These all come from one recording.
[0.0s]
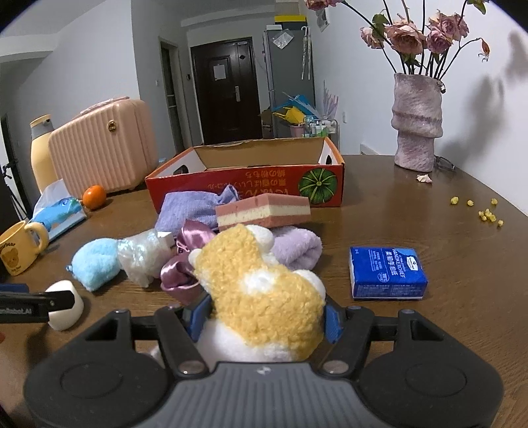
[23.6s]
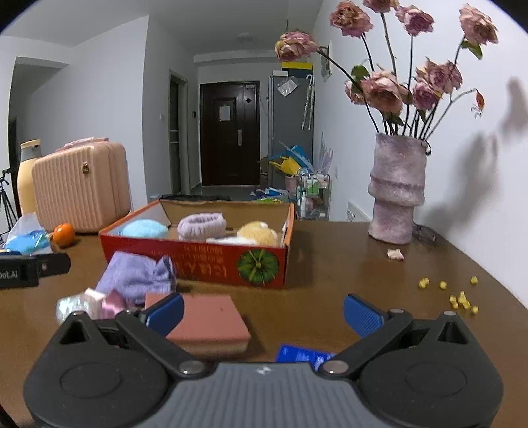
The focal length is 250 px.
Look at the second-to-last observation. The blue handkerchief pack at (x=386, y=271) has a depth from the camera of 20.7 centimeters.
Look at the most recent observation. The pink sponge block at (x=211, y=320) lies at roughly 23.3 centimeters from the camera.
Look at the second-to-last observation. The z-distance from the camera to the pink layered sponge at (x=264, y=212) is 23.0 centimeters.
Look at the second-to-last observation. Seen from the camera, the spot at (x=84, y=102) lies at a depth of 205.1 centimeters.
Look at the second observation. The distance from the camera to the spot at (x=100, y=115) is 223.3 centimeters.
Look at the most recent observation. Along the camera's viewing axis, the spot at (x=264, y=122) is 437.0 centimeters out.
